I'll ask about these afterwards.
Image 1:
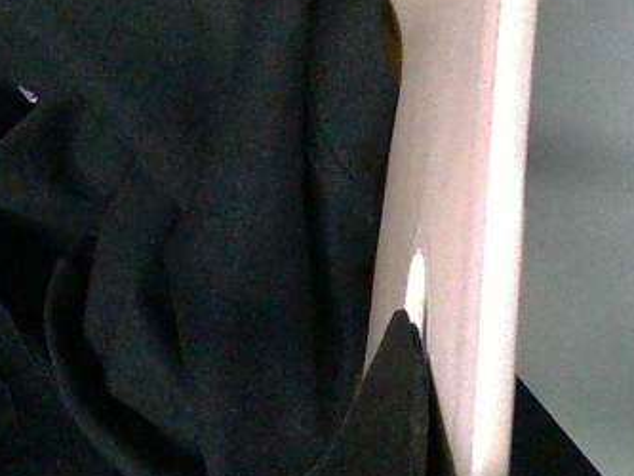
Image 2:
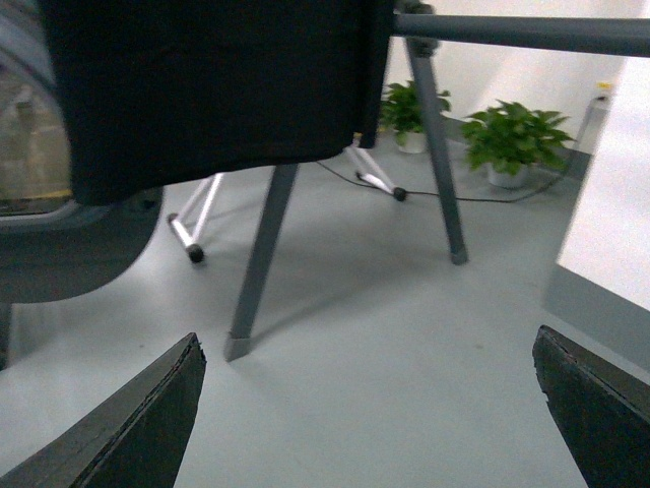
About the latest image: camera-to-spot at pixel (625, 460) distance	2.9 inches
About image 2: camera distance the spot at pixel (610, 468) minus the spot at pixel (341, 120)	-18.4 inches
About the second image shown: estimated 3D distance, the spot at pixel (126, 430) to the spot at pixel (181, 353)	0.9 inches
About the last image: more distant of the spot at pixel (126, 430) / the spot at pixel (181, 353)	the spot at pixel (181, 353)
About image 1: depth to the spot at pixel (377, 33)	6.8 inches
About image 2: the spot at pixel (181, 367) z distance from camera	3.4 inches
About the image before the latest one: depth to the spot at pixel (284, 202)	6.8 inches
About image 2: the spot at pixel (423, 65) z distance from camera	32.3 inches
